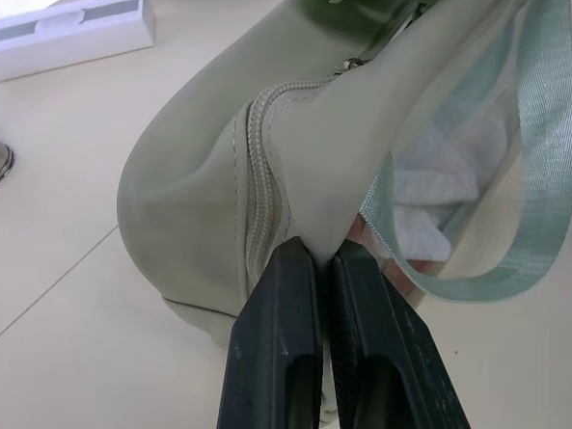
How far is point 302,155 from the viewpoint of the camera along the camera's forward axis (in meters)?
0.09

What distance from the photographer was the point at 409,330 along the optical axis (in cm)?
6.4

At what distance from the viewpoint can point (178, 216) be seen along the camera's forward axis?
112 millimetres

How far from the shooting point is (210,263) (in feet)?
0.40

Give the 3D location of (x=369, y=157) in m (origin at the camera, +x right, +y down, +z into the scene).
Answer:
(0.018, -0.012, 0.084)

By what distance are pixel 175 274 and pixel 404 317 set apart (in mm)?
86

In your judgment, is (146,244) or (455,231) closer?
(146,244)

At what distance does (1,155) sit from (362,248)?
373 mm

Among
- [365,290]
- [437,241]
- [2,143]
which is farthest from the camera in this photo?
[2,143]

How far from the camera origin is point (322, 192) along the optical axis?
0.08 m

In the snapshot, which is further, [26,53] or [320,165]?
[26,53]

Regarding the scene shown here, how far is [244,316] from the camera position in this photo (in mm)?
67

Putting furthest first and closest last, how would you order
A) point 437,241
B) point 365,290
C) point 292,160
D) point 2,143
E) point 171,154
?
point 2,143, point 437,241, point 171,154, point 292,160, point 365,290

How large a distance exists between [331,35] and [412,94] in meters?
0.07

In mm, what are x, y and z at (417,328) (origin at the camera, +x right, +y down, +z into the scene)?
(22, 19, 65)

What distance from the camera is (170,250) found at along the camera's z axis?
12.1 centimetres

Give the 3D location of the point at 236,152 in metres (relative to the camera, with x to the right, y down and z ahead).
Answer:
(-0.013, -0.016, 0.100)

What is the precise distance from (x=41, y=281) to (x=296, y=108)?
253 mm

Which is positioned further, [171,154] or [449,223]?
[449,223]

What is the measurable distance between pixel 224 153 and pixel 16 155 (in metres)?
0.34

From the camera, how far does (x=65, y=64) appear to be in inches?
16.35

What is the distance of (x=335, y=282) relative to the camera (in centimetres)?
7.6
